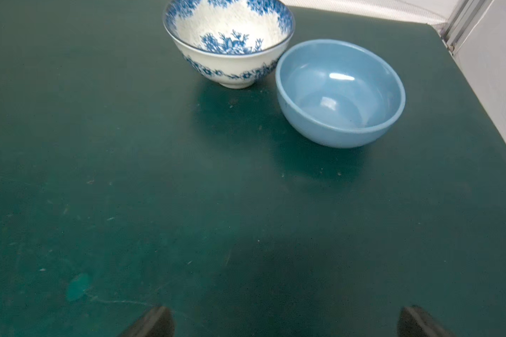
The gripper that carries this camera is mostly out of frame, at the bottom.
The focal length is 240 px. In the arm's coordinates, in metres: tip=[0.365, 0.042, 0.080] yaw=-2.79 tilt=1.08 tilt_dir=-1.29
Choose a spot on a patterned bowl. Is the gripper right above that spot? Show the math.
Patterned bowl: pixel (228, 33)
Spot straight below the gripper: (267, 336)
Gap right in the image: about -0.059 m
Gap up in the image: about 0.268 m
Image right, in the arm's axes = (cos(yaw), sin(yaw)) = (cos(-2.79), sin(-2.79)) = (-0.939, -0.344)
Image up, in the arm's axes = (-sin(yaw), cos(yaw)) = (0.344, -0.939)
Move = gap right * image right + gap up * image up = -0.059 * (-0.939, -0.344) + 0.268 * (0.344, -0.939) = (0.148, -0.231) m
New position = tip + move = (0.365, 0.042) + (0.148, -0.231) = (0.513, -0.189) m
Length of the move = sqrt(0.148^2 + (-0.231)^2) = 0.274 m
Lined up (within 0.02 m)? 0.274 >= 0.02, so no
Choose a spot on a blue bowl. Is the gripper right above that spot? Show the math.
Blue bowl: pixel (339, 92)
Spot straight below the gripper: (267, 336)
Gap right in the image: about 0.067 m
Gap up in the image: about 0.218 m
Image right, in the arm's axes = (cos(yaw), sin(yaw)) = (cos(-2.79), sin(-2.79)) = (-0.939, -0.344)
Image up, in the arm's axes = (-sin(yaw), cos(yaw)) = (0.344, -0.939)
Move = gap right * image right + gap up * image up = 0.067 * (-0.939, -0.344) + 0.218 * (0.344, -0.939) = (0.012, -0.228) m
New position = tip + move = (0.365, 0.042) + (0.012, -0.228) = (0.377, -0.186) m
Length of the move = sqrt(0.012^2 + (-0.228)^2) = 0.228 m
Lined up (within 0.02 m)? 0.228 >= 0.02, so no
